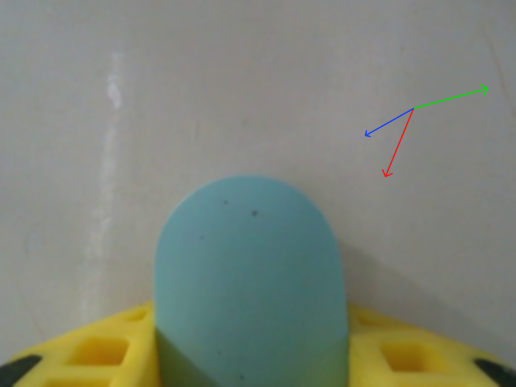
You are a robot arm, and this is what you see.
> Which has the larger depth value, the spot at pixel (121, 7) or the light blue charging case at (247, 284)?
It would be the spot at pixel (121, 7).
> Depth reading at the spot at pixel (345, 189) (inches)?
Roughly 3.9 inches.
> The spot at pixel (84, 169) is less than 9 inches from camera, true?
yes
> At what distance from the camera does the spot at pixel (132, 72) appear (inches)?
I'd estimate 4.0 inches.
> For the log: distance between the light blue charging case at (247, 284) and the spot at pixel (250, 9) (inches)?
Roughly 3.1 inches.
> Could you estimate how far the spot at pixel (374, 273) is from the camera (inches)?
Close to 3.8 inches.
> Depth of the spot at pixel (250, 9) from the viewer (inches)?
About 4.1 inches from the camera.
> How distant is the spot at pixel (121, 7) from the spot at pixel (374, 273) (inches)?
About 4.2 inches apart.
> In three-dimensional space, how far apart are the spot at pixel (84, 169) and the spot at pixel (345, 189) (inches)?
Around 3.0 inches.
